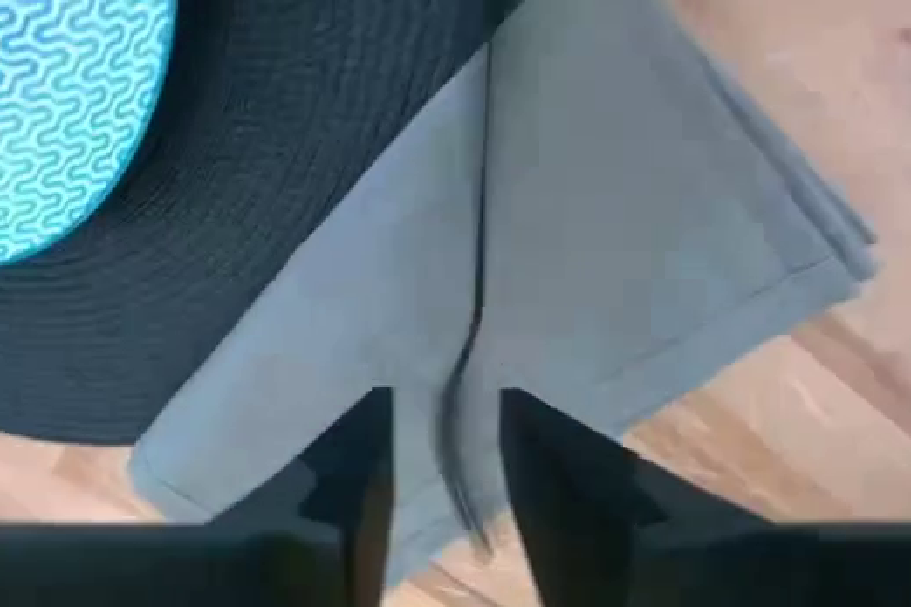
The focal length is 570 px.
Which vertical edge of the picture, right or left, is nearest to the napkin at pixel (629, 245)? Right.
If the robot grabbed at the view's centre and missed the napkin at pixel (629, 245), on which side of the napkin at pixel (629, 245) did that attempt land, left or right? Left.
